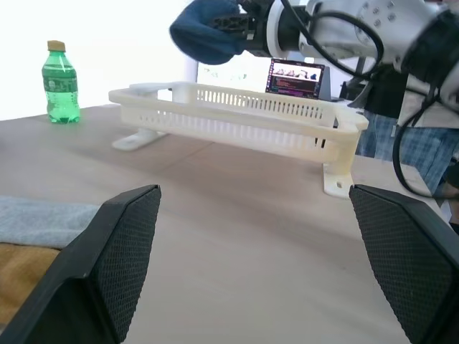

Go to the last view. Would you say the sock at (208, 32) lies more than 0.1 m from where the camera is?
yes
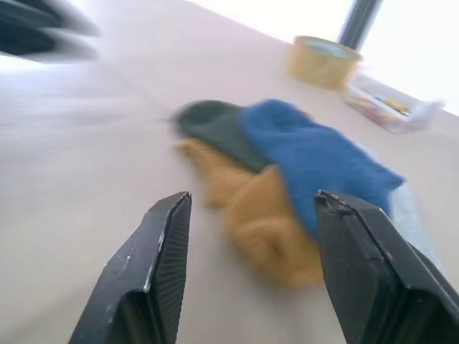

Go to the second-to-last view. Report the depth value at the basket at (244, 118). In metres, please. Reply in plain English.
About 0.349 m.
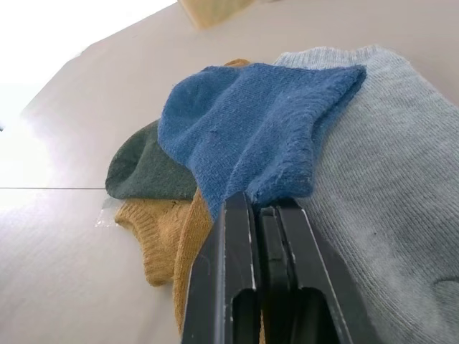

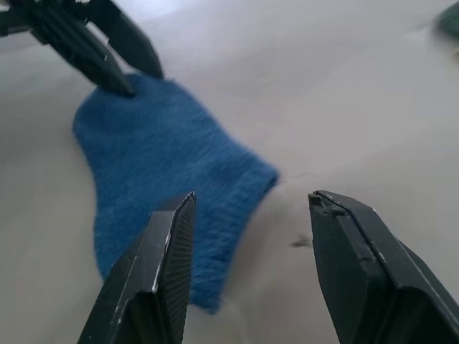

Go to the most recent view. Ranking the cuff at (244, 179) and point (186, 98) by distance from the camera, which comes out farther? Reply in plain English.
point (186, 98)
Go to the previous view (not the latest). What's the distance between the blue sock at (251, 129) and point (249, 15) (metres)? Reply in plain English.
Somewhere around 0.241 m.
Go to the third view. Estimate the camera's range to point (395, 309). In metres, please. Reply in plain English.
0.079 m from the camera.
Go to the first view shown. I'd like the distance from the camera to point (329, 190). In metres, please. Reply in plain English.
Point (329, 190) sits about 0.408 m away.
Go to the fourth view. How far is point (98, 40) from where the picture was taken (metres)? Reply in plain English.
Roughly 0.182 m from the viewpoint.
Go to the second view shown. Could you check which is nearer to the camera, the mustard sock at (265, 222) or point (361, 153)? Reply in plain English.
The mustard sock at (265, 222), I think.
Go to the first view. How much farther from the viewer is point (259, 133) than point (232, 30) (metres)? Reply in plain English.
That's about 0.064 m.
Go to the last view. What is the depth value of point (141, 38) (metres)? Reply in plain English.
It's 0.213 m away.
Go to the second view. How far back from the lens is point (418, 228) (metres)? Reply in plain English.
About 0.213 m from the camera.
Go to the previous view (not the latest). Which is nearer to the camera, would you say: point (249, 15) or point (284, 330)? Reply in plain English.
Point (284, 330), it seems.
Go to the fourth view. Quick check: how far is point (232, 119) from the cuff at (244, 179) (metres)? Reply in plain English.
Somewhere around 0.053 m.
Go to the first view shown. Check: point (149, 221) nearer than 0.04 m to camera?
no
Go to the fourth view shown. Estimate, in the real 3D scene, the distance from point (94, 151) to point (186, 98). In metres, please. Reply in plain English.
Best guess: 0.071 m.
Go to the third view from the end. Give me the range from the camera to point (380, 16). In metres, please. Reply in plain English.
I'd estimate 0.630 m.
